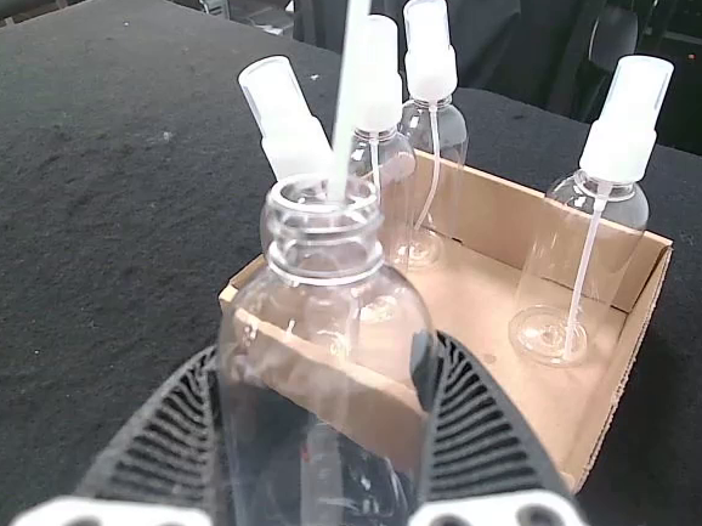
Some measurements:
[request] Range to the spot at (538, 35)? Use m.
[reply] The depth is 0.656 m.
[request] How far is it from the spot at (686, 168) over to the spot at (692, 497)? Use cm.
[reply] Roughly 24.1 cm.
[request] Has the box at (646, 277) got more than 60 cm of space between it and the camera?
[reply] Nope.
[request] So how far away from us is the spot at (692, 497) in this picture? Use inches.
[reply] Estimated at 8.7 in.
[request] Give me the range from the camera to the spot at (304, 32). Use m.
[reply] The spot at (304, 32) sits about 0.761 m away.
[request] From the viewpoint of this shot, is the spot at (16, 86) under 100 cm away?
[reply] Yep.
